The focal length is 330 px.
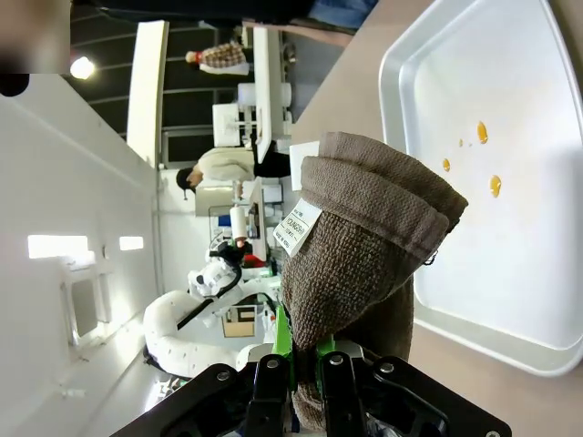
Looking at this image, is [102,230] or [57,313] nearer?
[57,313]

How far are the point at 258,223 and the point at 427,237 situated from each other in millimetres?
2432

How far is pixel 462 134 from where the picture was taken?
1.011 feet

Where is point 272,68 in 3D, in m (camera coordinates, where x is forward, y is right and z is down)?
(1.875, -0.114, -0.948)

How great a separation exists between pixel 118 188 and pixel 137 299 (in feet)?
5.13

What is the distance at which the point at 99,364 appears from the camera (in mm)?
2735

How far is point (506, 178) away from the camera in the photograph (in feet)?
0.83

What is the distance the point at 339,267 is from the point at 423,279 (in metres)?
0.33

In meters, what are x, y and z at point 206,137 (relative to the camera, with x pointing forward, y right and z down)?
(5.771, -1.546, -1.570)

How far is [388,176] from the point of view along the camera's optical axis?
0.11 m

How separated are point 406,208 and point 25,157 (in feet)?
8.72

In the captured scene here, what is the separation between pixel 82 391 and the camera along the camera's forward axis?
6.758 feet

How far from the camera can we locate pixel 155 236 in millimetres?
5497

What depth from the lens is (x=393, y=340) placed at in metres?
0.13

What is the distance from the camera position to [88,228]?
2.94 m

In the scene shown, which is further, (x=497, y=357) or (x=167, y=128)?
(x=167, y=128)

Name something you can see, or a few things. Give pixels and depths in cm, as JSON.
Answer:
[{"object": "cloth", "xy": [365, 236], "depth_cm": 10.9}, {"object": "tray", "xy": [547, 272], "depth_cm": 20.9}]

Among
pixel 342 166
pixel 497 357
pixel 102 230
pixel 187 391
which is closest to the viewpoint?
pixel 187 391
